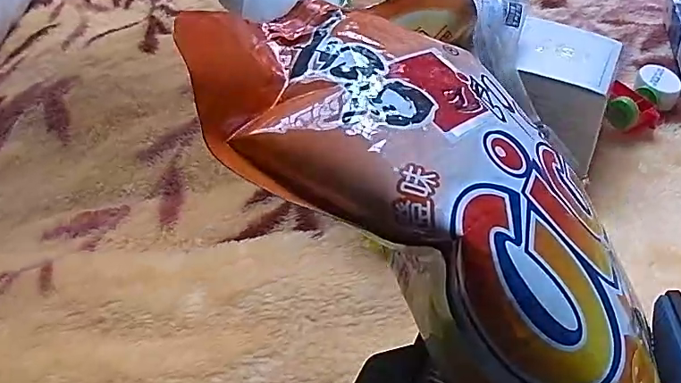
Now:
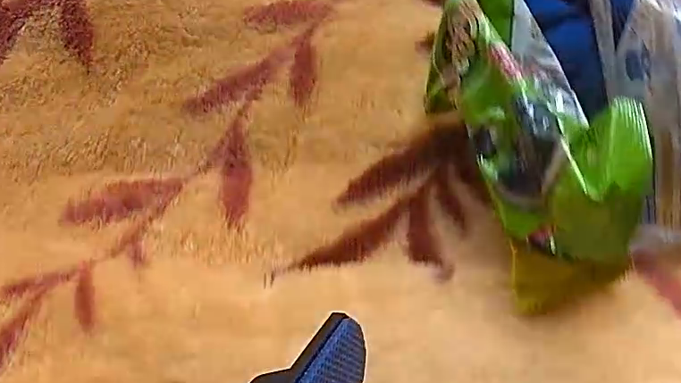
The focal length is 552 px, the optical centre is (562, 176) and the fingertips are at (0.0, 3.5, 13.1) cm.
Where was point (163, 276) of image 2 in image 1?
[106, 258]
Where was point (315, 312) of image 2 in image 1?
[212, 268]
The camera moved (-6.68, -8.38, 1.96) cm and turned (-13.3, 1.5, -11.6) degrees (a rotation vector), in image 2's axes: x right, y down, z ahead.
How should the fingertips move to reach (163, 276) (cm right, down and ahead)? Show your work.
In image 1: (106, 258)
Lens distortion: too large to triangulate
Estimated depth ≈ 15.9 cm
Right of the camera ≈ -14.5 cm
Down from the camera ≈ 3.6 cm
From the fingertips = (right, down, depth) - fingertips = (-14.5, 3.6, 15.9) - (0.0, 3.5, 13.1) = (-14.5, 0.1, 2.8) cm
Is that point where the fingertips would close? no
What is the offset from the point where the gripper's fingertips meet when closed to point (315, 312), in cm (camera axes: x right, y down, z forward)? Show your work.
In image 1: (212, 268)
Lens distortion: large, but it has little effect on this depth
Without the rotation = (212, 268) rotated by (13.3, -1.5, 11.6) degrees = (192, 65)
Shift in y = 65 - 312 = -247 px
Pixels from centre = 65 - 176 = -111 px
Depth = (focal length × move down - pixels from centre × move ahead) / shift = (552 × (-8.38) - (-111) × 1.96) / (-247) = (-4625.76 - (-217.56)) / (-247) = -4408.2 / (-247) = 17.8 cm
Right of the camera ≈ -8.8 cm
Down from the camera ≈ 4.9 cm
From the fingertips = (right, down, depth) - fingertips = (-8.8, 4.9, 17.8) - (0.0, 3.5, 13.1) = (-8.8, 1.4, 4.7) cm
Is that point where the fingertips would close? no
